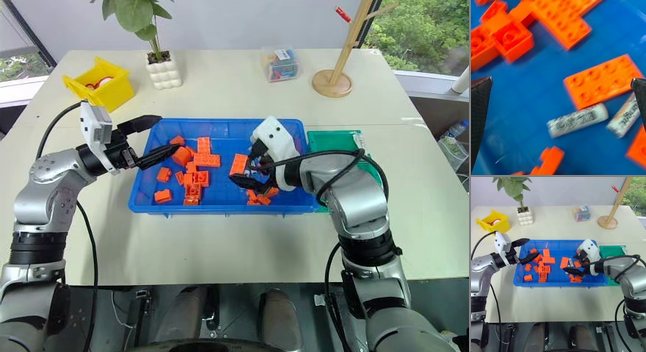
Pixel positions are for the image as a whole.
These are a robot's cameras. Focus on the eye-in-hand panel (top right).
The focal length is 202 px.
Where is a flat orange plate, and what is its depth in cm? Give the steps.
Location: (603, 80)
Endpoints: (570, 95), (638, 68)
Apparent size = sqrt((638 - 570)^2 + (95 - 68)^2) = 73 px
Real size: about 6.4 cm
Distance = focal length * real size / apparent size = 202 * 6.4 / 73 = 17.7 cm
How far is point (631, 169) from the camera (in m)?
0.141
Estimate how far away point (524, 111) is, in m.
0.170
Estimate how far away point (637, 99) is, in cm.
9.8
